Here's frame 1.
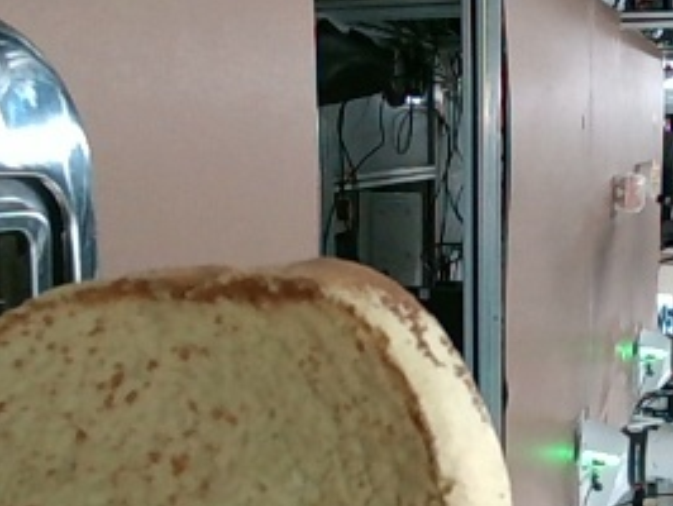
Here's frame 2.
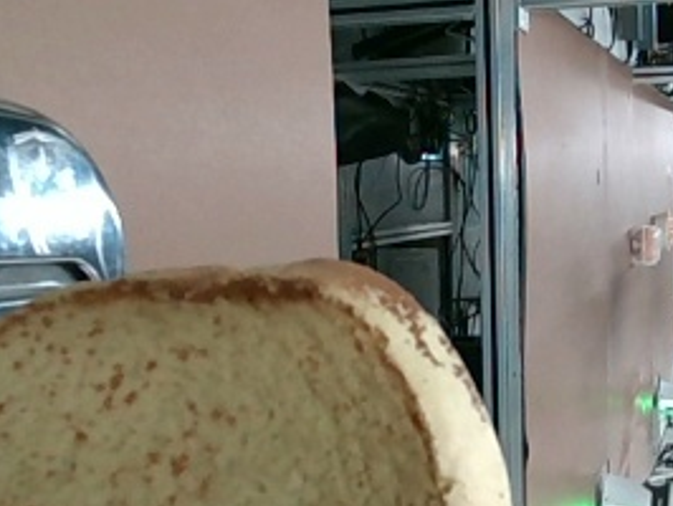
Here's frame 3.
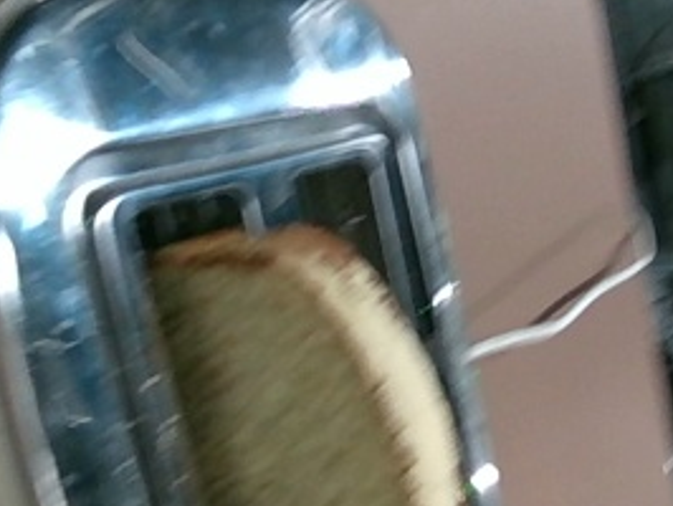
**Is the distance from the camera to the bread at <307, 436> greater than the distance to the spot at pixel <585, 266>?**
No.

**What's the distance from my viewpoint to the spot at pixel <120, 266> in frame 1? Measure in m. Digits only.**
0.60

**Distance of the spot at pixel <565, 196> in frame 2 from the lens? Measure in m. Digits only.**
1.65

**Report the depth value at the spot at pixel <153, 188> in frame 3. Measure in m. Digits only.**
0.23

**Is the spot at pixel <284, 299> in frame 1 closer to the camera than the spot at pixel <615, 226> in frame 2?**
Yes.

